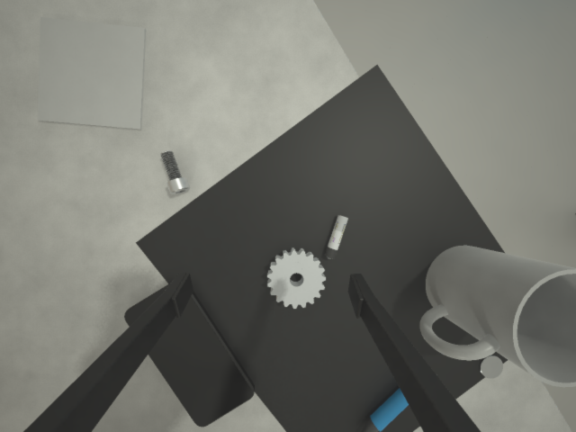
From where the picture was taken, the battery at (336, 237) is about 234 mm away.
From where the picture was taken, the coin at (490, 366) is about 256 mm away.
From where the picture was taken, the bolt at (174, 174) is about 223 mm away.
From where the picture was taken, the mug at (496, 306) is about 171 mm away.
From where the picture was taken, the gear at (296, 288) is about 231 mm away.
